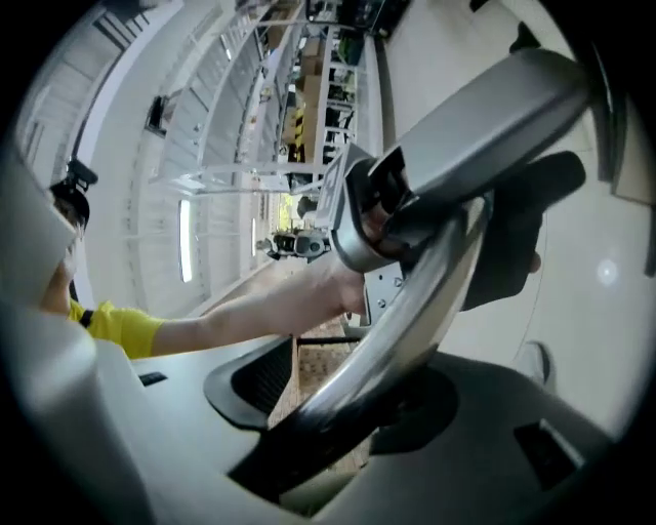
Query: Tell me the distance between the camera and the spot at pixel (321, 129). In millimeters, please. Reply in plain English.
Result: Roughly 809 millimetres.
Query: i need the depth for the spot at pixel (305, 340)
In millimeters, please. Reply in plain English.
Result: Roughly 1336 millimetres.
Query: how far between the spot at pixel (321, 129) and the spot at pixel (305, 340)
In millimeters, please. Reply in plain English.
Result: My estimate is 1674 millimetres.
